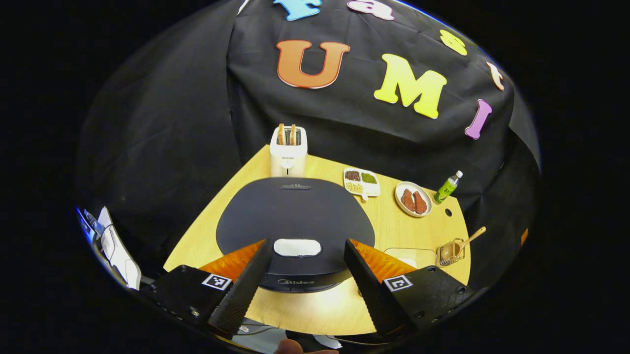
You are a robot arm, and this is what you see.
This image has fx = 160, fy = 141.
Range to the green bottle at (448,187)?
18.9 in.
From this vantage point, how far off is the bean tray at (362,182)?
22.9 in.
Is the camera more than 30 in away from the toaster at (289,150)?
No.
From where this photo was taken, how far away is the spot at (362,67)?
18.0 in.
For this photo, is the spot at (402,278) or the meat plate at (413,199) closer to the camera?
The spot at (402,278).
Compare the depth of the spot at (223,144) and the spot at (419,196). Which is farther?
The spot at (223,144).
